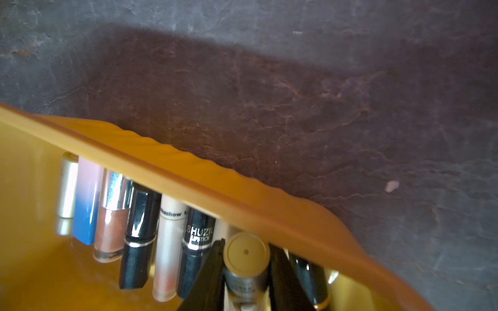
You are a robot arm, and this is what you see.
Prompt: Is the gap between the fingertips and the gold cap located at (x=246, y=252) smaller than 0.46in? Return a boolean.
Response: false

